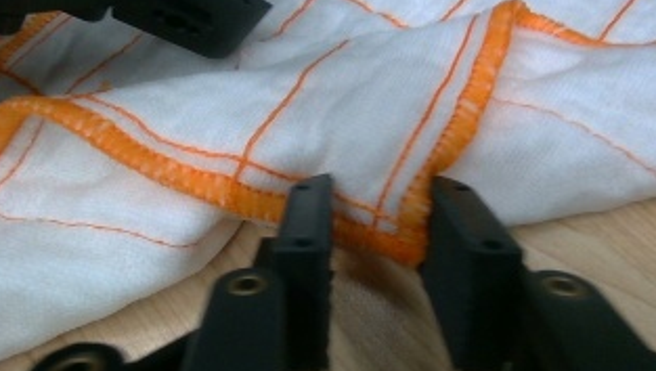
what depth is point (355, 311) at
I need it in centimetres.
11 cm
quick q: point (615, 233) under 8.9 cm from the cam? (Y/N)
N
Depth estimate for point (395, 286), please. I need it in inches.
4 in
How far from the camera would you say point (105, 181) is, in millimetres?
113 mm
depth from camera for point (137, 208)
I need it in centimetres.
11 cm
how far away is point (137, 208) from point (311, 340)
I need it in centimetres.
6 cm
